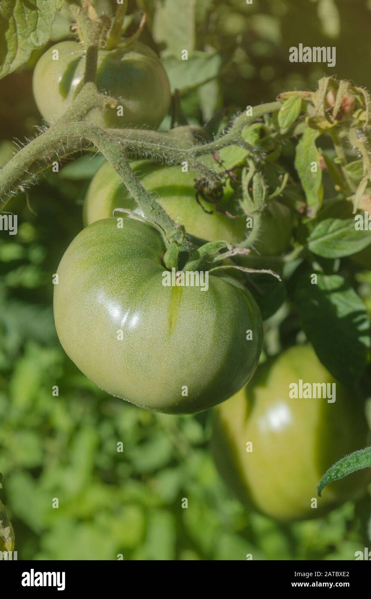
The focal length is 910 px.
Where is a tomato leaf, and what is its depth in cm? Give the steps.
Pixel: (310, 169)
Opposite edges: (307, 127), (314, 215)
Size in pixels = √((314 − 307)² + (215 − 127)²) = 88 px
Actual size ≈ 3.5 cm
Depth = focal length × actual size ÷ size in pixels = 910 × 3.5 ÷ 88 = 36.2 cm
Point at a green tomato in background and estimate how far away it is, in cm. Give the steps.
Pixel: (188, 207)
Opposite edges: (92, 181), (290, 233)
Size in pixels = √((290 − 92)² + (233 − 181)²) = 205 px
Actual size ≈ 8.2 cm
Depth = focal length × actual size ÷ size in pixels = 910 × 8.2 ÷ 205 = 36.4 cm
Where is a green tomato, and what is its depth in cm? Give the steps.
Pixel: (151, 322)
Opposite edges: (61, 261), (244, 383)
Size in pixels = √((244 − 61)² + (383 − 261)²) = 220 px
Actual size ≈ 7.5 cm
Depth = focal length × actual size ÷ size in pixels = 910 × 7.5 ÷ 220 = 31.0 cm
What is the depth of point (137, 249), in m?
0.32
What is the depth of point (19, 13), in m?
0.34
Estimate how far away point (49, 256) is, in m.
0.46
